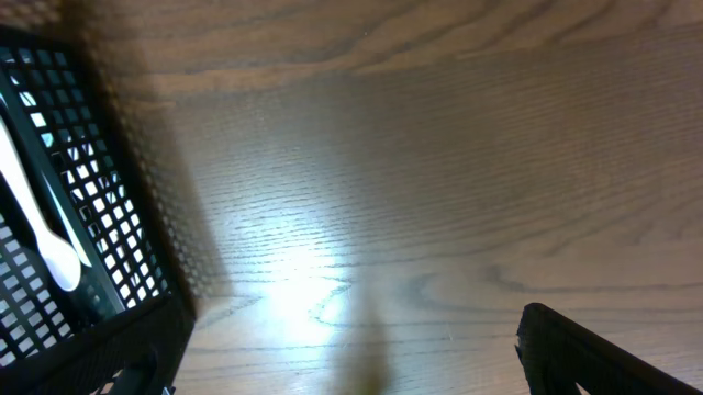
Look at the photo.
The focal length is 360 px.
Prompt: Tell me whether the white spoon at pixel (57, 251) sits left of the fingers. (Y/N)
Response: Y

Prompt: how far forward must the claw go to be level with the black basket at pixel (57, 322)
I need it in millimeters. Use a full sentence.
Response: Along the gripper's pointing direction, the black basket at pixel (57, 322) lies ahead of the fingertips by 160 mm.

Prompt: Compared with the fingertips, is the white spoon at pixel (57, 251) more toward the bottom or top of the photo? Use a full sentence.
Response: The white spoon at pixel (57, 251) is closer to the top edge than the fingertips.

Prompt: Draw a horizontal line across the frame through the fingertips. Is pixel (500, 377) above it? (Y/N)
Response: N.

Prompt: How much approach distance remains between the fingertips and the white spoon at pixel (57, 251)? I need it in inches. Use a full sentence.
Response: In the pointing direction, the distance still to close between the jaws and the white spoon at pixel (57, 251) is 7.1 in.

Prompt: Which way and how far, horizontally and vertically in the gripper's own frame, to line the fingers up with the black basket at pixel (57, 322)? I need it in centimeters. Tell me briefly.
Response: Go 25.3 cm to the left and 15.6 cm down.

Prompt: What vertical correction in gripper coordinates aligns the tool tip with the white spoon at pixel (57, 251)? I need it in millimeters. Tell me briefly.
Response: It's 96 mm down.

